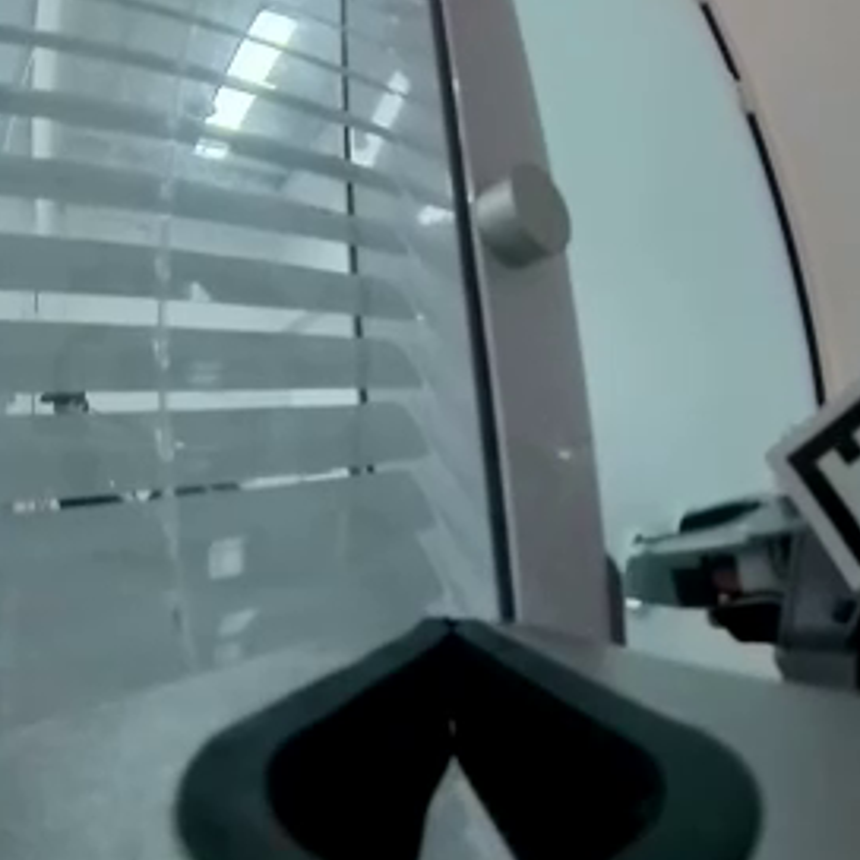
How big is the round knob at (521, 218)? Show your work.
True size ≈ 2.8 cm
Edges: (505, 177), (538, 259)
Size in pixels = sqrt((538 - 505)^2 + (259 - 177)^2) = 88 px
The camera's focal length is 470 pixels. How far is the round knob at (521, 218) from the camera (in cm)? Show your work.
Depth = focal length * true size / size in pixels = 470 * 2.8 / 88 = 15.0 cm
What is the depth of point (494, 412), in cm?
13.8
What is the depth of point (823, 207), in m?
0.848
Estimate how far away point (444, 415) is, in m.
0.138
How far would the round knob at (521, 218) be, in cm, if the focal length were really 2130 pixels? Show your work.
Depth = focal length * true size / size in pixels = 2130 * 2.8 / 88 = 67.8 cm
